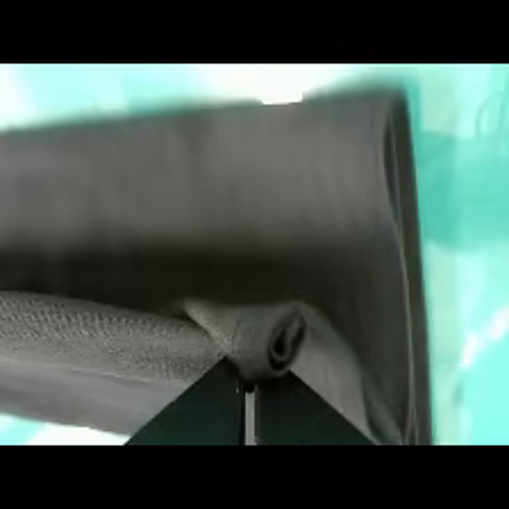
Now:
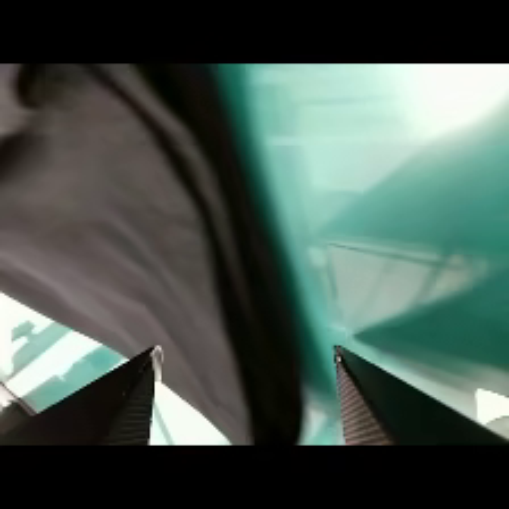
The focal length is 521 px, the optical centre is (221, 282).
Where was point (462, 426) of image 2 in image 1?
on the gripper
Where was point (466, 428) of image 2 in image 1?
on the gripper
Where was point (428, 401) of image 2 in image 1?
on the gripper
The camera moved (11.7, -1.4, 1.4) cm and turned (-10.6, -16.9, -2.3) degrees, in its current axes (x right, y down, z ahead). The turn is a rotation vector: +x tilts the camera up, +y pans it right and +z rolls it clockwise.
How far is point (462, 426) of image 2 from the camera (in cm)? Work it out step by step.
In image 1: it moves with the camera, so can't triangulate
Depth by eye ≈ 11.2 cm
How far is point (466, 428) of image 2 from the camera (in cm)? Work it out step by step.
In image 1: it moves with the camera, so can't triangulate
Depth by eye ≈ 11.2 cm
